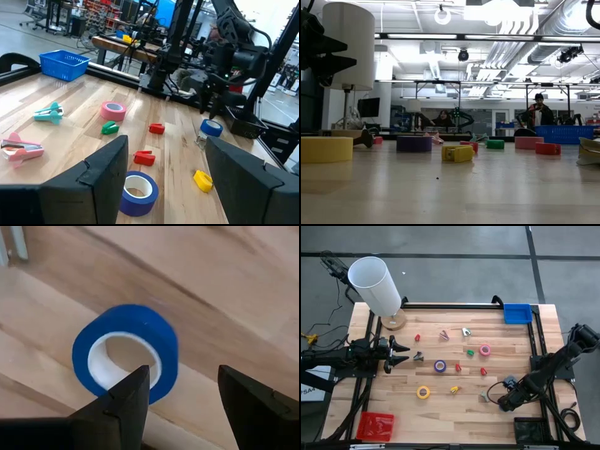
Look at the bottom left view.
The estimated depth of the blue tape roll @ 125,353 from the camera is 15 centimeters.
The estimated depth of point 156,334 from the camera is 12 centimeters.
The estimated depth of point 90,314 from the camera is 15 centimeters.
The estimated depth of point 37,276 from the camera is 14 centimeters.
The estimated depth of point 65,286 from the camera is 14 centimeters.
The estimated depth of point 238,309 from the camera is 13 centimeters.
